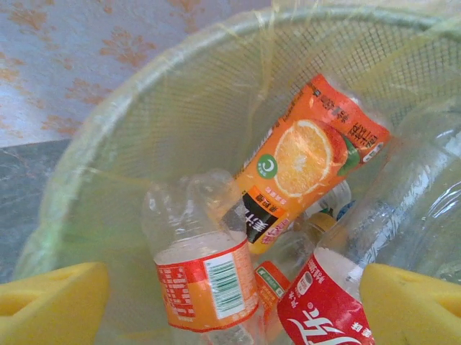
- The plastic bottle at pixel (404, 226) should sit in the middle of the final image. Adding canvas is not allowed, only trimming: which side, right or left?
a. right
b. left
- b. left
- To push the plastic bottle at pixel (404, 226) aside, should the gripper travel along the right or left part of the frame?
a. left
b. right
- b. right
